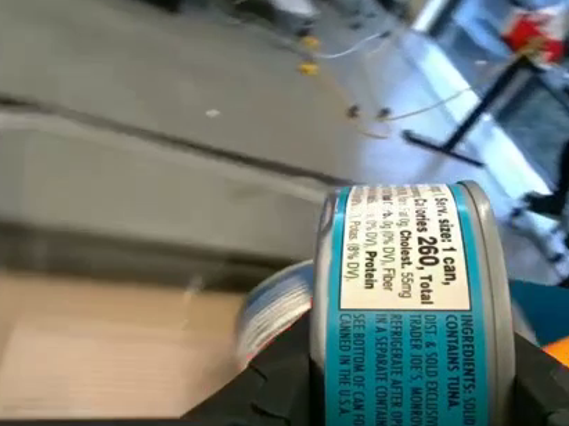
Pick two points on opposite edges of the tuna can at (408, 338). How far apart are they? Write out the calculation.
True span ≈ 3.5 cm
Edges: (309, 338), (512, 338)
Apparent span = 512 − 309 = 203 px
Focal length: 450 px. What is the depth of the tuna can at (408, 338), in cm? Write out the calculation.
Distance from the camera = focal length × true span / apparent span = 450 × 3.5 / 203 = 7.8 cm
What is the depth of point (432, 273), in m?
0.082
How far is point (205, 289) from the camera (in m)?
0.262
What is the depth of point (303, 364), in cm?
7.7
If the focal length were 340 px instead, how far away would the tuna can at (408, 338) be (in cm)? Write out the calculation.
Distance from the camera = focal length × true span / apparent span = 340 × 3.5 / 203 = 5.9 cm
